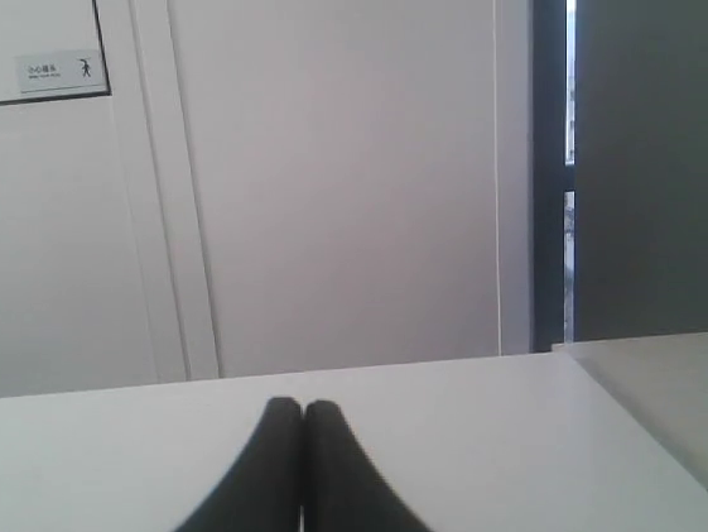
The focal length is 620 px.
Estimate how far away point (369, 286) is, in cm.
106.0
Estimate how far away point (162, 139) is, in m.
1.036
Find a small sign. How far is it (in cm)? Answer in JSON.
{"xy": [72, 72], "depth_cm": 102.3}
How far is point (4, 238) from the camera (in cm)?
109.3
